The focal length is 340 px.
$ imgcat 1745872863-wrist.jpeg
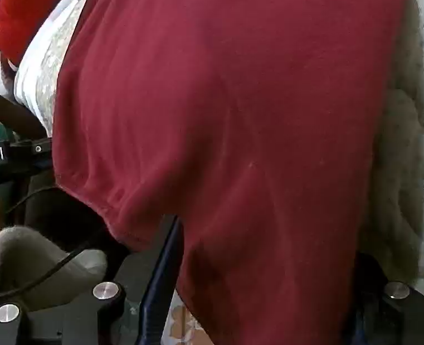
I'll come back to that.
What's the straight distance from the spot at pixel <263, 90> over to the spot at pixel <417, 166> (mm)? about 49 mm
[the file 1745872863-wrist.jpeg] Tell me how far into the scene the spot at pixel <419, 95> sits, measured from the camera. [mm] about 81 mm
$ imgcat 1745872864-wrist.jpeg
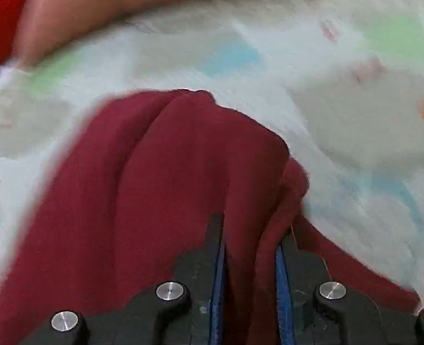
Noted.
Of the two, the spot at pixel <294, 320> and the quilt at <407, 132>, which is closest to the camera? the spot at pixel <294, 320>
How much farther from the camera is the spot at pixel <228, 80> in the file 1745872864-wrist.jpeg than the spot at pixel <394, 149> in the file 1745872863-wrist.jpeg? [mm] 214 mm
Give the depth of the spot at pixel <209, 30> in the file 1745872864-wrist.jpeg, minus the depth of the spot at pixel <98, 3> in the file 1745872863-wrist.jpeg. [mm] 80 mm
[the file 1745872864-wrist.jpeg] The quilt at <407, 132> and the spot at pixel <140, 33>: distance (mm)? about 316 mm
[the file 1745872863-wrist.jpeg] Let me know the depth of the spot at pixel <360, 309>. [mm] about 73 mm
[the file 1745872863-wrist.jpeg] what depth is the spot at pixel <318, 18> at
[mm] about 85 mm
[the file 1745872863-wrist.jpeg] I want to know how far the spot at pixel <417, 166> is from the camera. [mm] about 84 mm
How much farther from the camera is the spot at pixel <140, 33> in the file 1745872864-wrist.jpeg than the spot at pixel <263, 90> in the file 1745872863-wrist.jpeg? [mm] 294 mm
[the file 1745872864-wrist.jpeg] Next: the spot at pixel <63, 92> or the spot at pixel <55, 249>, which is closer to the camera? the spot at pixel <55, 249>
